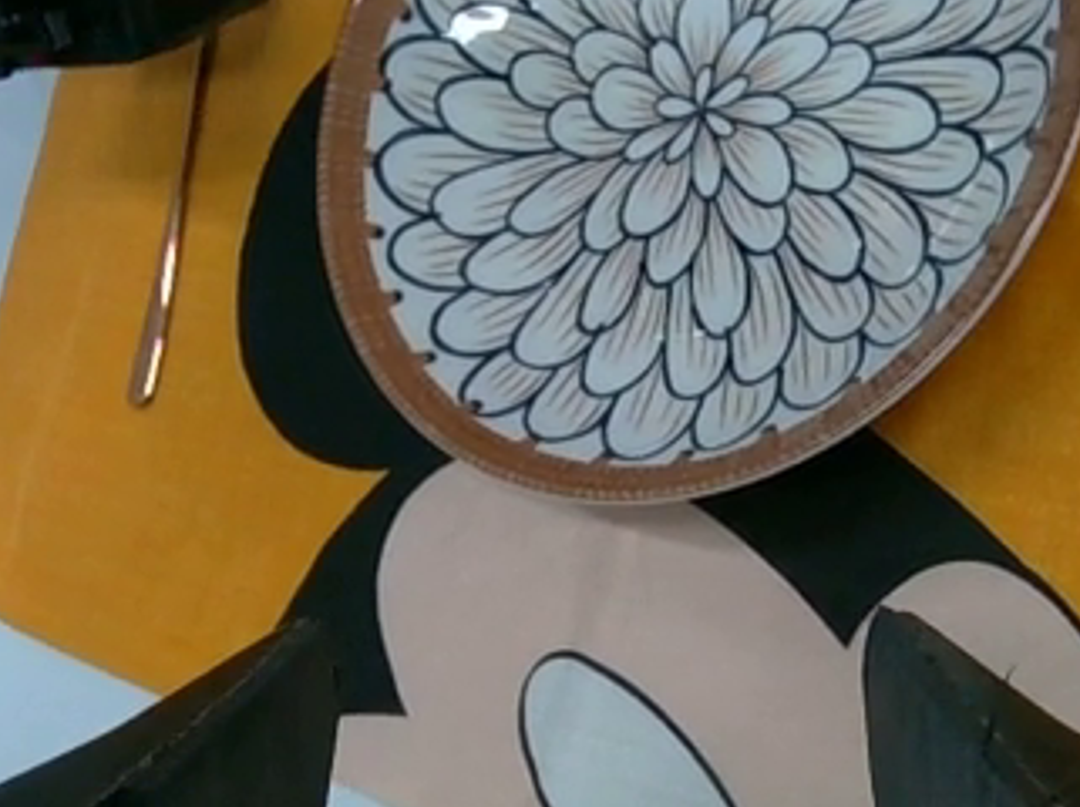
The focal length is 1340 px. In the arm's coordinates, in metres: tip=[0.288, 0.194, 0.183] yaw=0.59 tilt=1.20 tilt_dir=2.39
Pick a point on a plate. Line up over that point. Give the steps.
Plate: pixel (711, 92)
Going straight down, the gripper lands at: (1001, 727)
Offset right in the image ≈ -0.055 m
Offset up in the image ≈ 0.156 m
Image right, in the arm's axes = (cos(yaw), sin(yaw)) = (cos(0.59), sin(0.59)) = (0.831, 0.556)
Image up, in the arm's axes = (-sin(yaw), cos(yaw)) = (-0.556, 0.831)
Move = offset right × image right + offset up × image up = -0.055 × (0.831, 0.556) + 0.156 × (-0.556, 0.831) = (-0.132, 0.099) m
Target = tip + move = (0.288, 0.194) + (-0.132, 0.099) = (0.156, 0.293) m
Length of the move = √((-0.132)² + 0.099²) = 0.165 m
Lined up before the move (within 0.02 m)? 0.165 ≥ 0.02, so no
